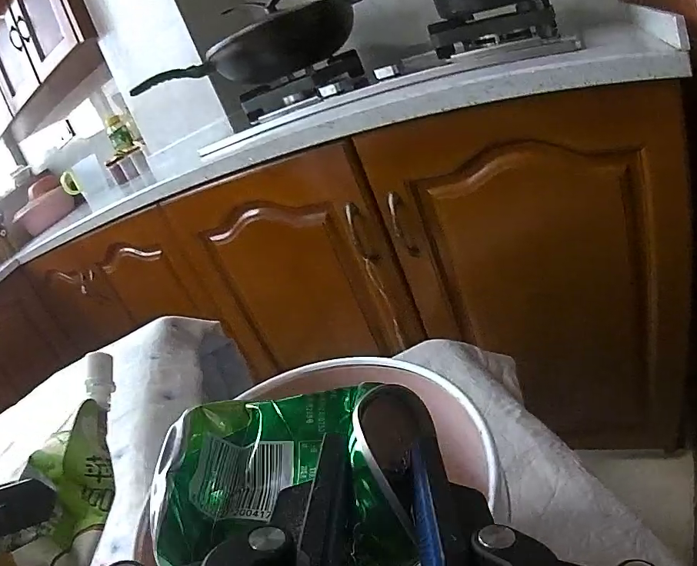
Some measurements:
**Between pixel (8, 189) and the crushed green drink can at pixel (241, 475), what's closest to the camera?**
the crushed green drink can at pixel (241, 475)

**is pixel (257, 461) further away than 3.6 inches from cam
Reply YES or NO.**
YES

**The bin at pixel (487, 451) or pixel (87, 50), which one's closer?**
the bin at pixel (487, 451)

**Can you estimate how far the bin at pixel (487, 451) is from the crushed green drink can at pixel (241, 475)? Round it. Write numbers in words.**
five inches

